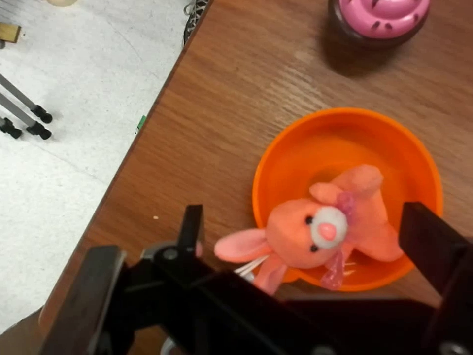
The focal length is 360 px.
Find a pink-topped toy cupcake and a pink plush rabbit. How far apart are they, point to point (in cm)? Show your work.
Pink-topped toy cupcake: pixel (384, 19), depth ~ 17.3 cm
Pink plush rabbit: pixel (295, 231), depth ~ 16.5 cm
Difference across the image ~ 10.9 cm
Depth difference = 17.3 - 16.5 = 0.8 cm
Total distance = sqrt(difference across the image**2 + depth difference**2) = sqrt(10.9**2 + 0.8**2) = 10.9 cm
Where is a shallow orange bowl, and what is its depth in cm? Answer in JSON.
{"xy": [342, 125], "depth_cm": 19.1}
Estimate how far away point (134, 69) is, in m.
1.025
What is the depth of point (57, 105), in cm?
102.9
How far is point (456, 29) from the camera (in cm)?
21.1
